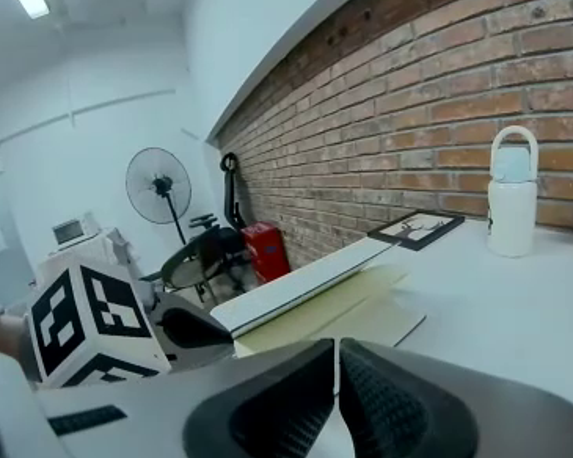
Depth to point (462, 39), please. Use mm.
That's 344 millimeters.
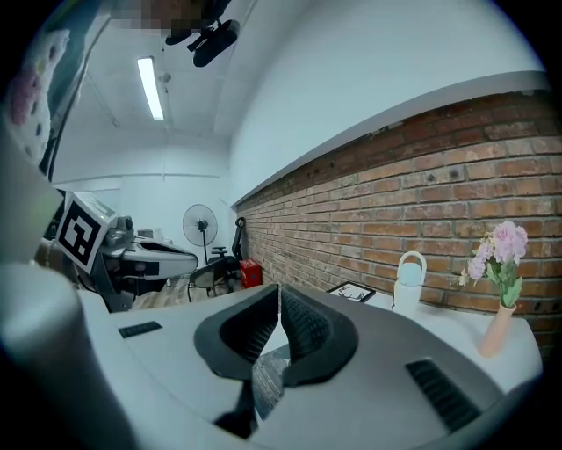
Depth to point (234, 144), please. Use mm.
That's 2430 millimeters.
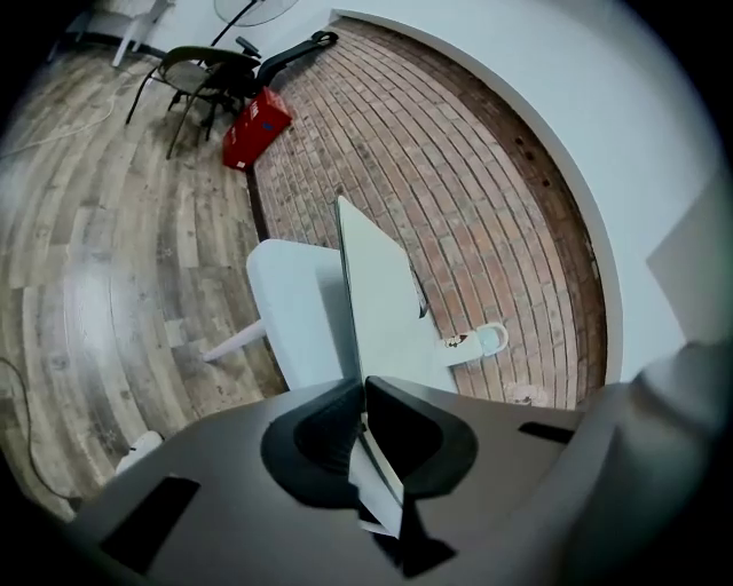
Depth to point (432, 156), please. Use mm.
That's 544 millimeters.
